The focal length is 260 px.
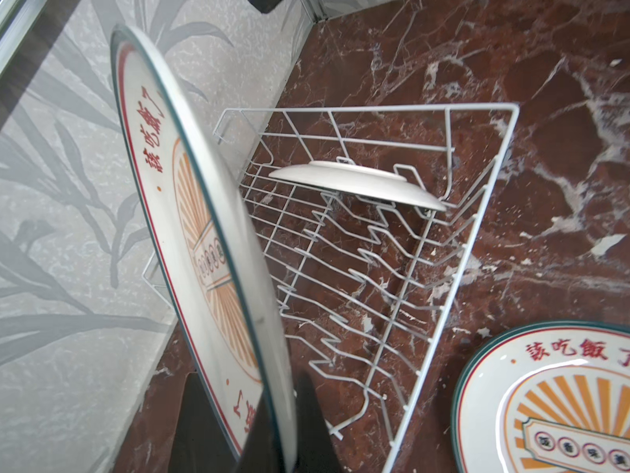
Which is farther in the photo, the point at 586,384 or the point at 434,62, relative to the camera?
the point at 434,62

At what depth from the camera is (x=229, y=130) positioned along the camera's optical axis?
0.58m

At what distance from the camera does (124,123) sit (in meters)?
0.15

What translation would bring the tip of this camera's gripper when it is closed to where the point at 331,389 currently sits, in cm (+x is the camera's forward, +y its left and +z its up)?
(25.3, -3.0, -13.4)

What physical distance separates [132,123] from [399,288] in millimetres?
322

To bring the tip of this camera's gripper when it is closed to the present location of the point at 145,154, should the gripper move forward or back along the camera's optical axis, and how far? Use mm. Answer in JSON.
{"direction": "forward", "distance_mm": 62}

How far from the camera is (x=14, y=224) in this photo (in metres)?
0.34

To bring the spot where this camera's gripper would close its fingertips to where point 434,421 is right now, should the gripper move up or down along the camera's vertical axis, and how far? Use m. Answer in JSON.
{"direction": "down", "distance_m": 0.131}

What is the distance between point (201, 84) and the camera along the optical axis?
51.5 cm

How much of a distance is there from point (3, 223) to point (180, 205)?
0.40 meters

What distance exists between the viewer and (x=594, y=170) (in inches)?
11.99

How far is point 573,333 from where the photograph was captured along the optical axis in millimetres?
251

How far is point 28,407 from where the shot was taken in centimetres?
39.7

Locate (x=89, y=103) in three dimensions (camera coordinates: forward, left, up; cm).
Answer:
(38.3, 35.3, 19.5)

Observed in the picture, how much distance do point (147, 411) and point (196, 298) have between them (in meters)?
0.48

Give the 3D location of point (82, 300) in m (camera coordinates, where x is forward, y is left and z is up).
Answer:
(0.427, 0.407, -0.105)

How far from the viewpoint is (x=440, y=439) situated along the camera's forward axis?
28.4 cm

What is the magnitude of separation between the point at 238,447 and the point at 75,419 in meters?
0.55

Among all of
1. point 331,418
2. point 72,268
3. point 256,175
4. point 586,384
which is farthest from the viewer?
point 256,175

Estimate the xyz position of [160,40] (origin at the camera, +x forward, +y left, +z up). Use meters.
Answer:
(0.441, 0.273, 0.322)

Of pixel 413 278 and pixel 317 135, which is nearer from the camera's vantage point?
pixel 413 278

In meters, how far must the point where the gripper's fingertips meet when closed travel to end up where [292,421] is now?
0.03

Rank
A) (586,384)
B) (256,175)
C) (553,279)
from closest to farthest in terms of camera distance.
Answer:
(586,384) < (553,279) < (256,175)

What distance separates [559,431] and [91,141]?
2.138ft

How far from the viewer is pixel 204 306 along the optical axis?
0.553ft

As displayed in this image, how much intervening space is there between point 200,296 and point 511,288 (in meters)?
0.31

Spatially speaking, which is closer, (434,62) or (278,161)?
(434,62)
